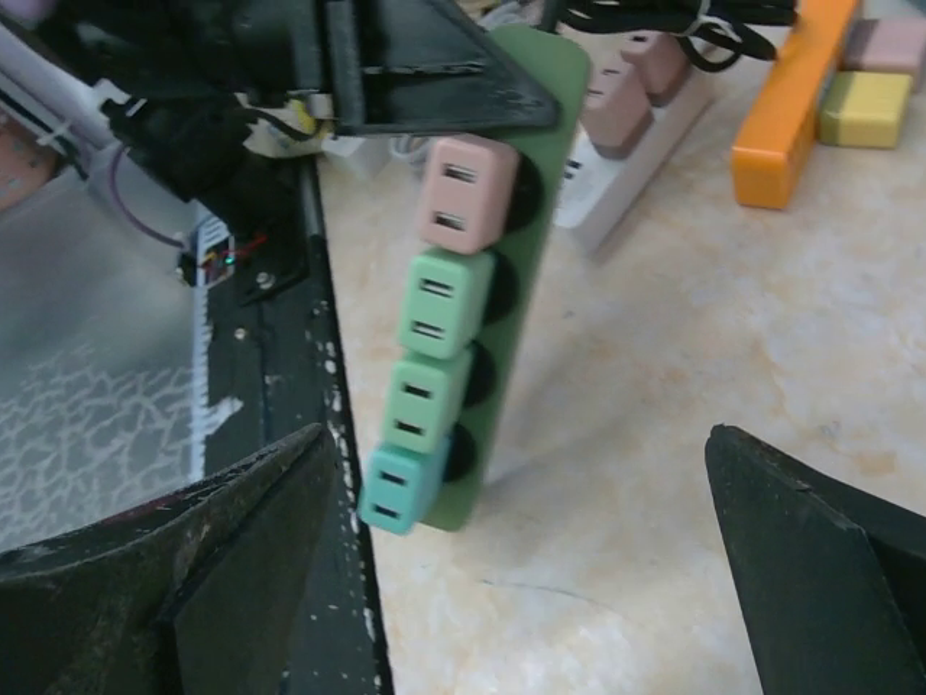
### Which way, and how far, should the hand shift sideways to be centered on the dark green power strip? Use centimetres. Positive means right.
+1.0

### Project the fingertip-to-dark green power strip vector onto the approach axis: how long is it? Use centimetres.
17.2

